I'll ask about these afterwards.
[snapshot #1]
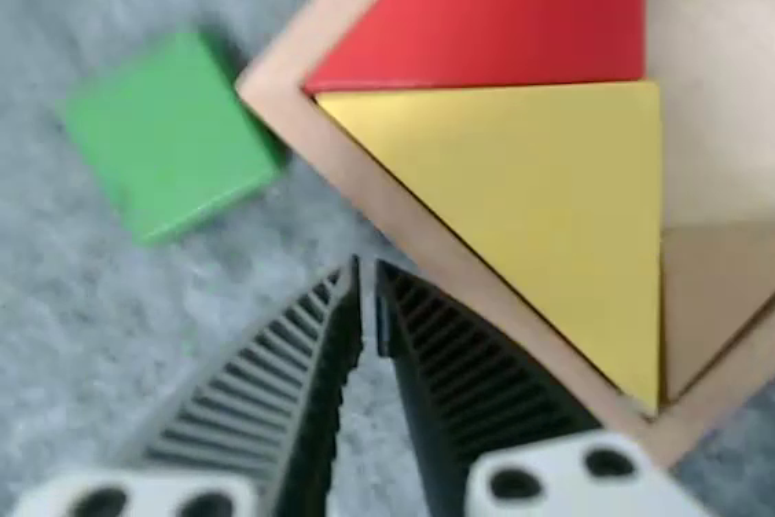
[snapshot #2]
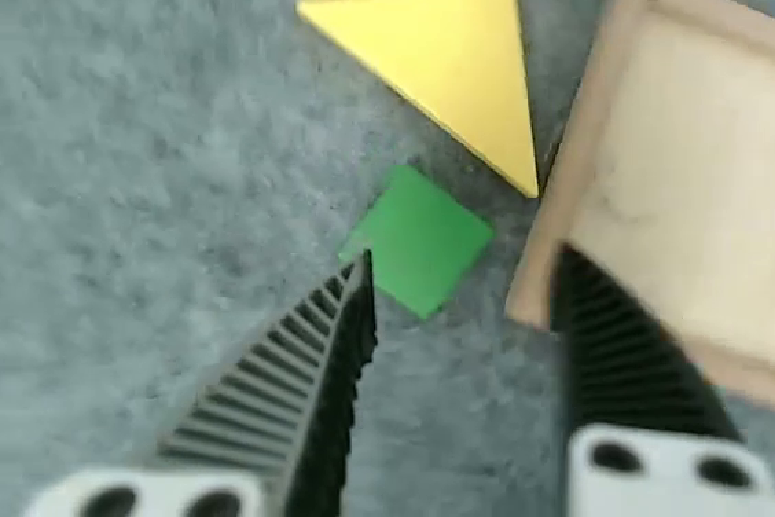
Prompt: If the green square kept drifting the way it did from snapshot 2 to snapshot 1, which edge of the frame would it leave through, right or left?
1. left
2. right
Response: 1.

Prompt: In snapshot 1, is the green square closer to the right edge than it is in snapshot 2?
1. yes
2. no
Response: 2.

